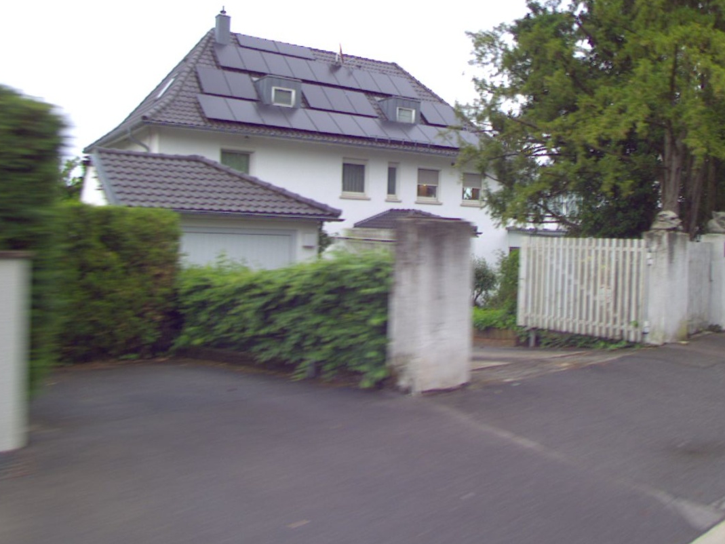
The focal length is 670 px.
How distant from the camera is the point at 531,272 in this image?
10.0 metres

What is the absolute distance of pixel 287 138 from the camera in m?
22.8

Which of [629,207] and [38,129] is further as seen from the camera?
[629,207]

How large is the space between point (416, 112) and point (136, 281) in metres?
19.8

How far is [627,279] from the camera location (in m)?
8.85

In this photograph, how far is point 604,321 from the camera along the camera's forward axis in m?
9.13

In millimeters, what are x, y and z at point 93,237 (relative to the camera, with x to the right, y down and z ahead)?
(-3703, -466, 9231)

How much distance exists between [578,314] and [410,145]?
16.7 metres

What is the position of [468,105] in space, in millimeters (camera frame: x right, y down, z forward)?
(2058, -3124, 12951)

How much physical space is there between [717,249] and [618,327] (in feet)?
7.57

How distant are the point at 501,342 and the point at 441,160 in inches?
623

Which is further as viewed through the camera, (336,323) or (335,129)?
(335,129)

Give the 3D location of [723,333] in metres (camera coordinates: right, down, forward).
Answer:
(5.05, 0.82, 9.49)

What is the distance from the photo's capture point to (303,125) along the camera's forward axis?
23344 mm

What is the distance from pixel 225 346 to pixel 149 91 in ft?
71.0

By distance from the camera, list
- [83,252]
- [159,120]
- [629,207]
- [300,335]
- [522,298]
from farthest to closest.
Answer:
[159,120], [629,207], [522,298], [83,252], [300,335]

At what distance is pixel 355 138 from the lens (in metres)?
24.2

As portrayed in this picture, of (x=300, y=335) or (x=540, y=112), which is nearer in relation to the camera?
(x=300, y=335)

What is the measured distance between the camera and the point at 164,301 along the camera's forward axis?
10.0m

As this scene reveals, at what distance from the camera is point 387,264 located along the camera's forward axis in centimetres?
595

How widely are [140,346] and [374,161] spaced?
16.5m

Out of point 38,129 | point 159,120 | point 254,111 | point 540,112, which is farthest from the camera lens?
point 254,111

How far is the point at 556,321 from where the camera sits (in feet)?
31.7
